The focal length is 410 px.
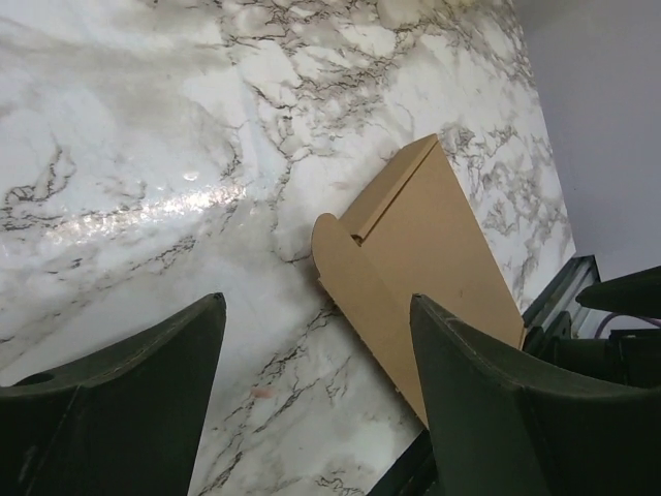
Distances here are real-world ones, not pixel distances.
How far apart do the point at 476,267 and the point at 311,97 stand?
176 mm

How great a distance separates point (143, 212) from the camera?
0.17 metres

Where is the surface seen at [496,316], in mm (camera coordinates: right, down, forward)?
(132, 52, 327)

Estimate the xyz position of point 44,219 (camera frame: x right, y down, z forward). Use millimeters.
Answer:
(-104, -12, 145)

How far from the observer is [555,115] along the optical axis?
26.22 inches

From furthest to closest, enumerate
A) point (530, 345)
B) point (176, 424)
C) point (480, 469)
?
1. point (530, 345)
2. point (176, 424)
3. point (480, 469)

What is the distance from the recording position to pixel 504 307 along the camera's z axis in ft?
1.12

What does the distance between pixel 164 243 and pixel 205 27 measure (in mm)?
116

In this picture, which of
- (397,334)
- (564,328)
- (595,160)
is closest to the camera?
(397,334)

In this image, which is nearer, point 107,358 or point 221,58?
point 107,358

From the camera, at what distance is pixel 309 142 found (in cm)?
24.9

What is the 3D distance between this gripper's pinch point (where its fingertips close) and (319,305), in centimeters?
8.6

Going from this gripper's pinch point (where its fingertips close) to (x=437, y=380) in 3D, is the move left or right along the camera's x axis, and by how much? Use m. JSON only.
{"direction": "right", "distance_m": 0.036}

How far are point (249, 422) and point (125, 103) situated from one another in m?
0.15

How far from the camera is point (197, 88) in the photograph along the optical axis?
198 mm

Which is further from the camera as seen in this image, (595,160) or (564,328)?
(595,160)

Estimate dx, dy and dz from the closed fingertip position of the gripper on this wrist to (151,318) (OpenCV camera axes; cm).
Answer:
(-6.9, 0.8, 1.7)

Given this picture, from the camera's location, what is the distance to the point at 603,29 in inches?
23.57

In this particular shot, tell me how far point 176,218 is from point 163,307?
0.04 meters

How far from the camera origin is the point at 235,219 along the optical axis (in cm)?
20.3

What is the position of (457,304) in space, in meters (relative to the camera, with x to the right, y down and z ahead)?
(0.087, 0.036, 0.285)

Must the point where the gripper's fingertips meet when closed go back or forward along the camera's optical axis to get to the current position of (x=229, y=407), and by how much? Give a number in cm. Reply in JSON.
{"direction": "forward", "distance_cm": 3.6}

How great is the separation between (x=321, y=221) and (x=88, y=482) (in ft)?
0.51

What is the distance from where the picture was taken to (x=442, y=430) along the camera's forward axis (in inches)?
4.29

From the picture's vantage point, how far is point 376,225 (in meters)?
0.23

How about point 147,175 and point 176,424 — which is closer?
point 176,424

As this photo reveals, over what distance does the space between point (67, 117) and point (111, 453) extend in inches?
5.30
